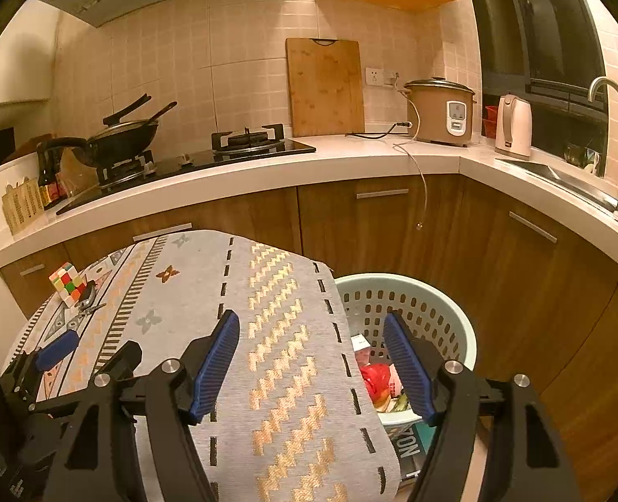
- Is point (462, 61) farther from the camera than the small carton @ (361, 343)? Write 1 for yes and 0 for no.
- 1
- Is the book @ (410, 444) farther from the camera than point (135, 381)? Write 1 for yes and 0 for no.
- 1
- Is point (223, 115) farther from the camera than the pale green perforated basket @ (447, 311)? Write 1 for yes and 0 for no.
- 1
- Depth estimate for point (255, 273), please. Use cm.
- The camera is 33.4 cm from point (255, 273).
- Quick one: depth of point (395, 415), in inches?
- 8.2 in.
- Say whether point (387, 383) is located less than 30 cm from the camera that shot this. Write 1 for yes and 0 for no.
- 0
